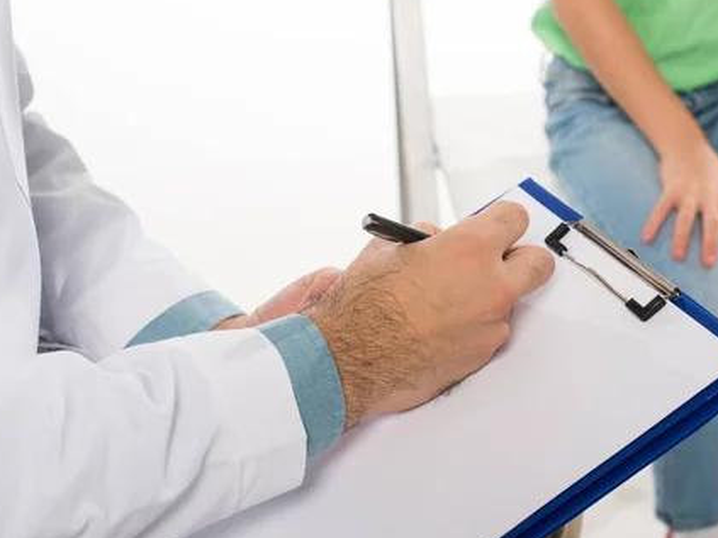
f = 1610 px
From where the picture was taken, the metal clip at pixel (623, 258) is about 128.9 cm away.
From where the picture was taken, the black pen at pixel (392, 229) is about 125.4 cm away.
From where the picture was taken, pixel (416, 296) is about 122.3 cm away.
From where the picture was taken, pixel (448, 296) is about 122.2 cm away.
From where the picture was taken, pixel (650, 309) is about 124.7 cm away.
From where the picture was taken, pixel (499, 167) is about 183.7 cm away.
